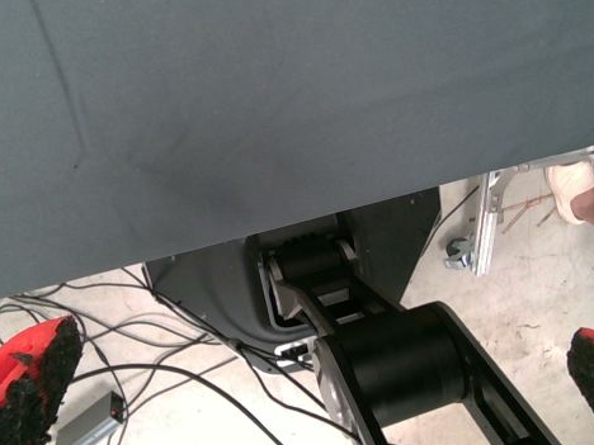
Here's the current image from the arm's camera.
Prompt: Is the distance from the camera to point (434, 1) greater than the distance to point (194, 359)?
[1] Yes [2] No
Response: 2

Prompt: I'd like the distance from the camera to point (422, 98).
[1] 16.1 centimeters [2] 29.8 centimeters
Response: 2

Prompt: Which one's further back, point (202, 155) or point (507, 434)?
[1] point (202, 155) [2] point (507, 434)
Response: 2

